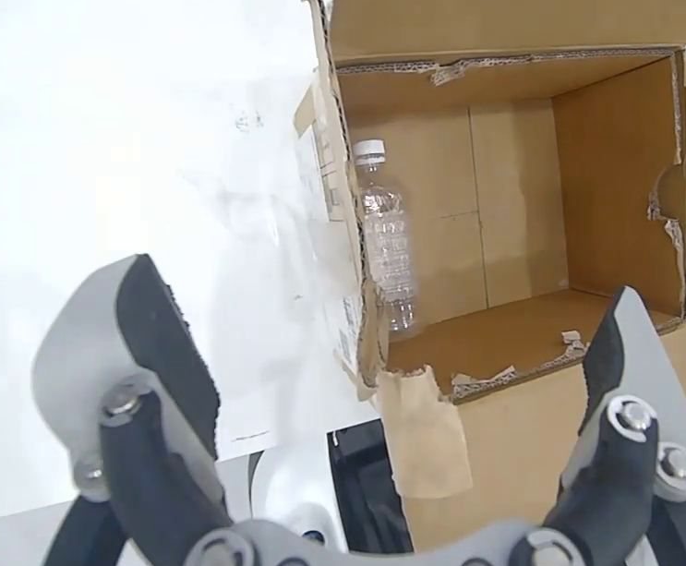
### Tell me how far into the scene the box located at (519, 441) sits, measured from the camera.
Roughly 0.318 m

### Which of the bottle located at (387, 257) and the point at (592, 521) is at the greater distance from the camera?
The bottle located at (387, 257)

### Where along the depth axis is the point at (236, 292), counting from the camera?
Roughly 0.428 m

### What's the depth of the point at (150, 348) in this frame?
Roughly 0.101 m

### Let me know the depth of the point at (167, 396).
Roughly 0.090 m

### Which is the far one, the point at (669, 430) or the point at (439, 193)?
The point at (439, 193)

### From the point at (647, 174), how far is the point at (150, 348)?
Roughly 0.435 m

### How far is the point at (236, 292) from the box located at (519, 441)?
Roughly 0.278 m

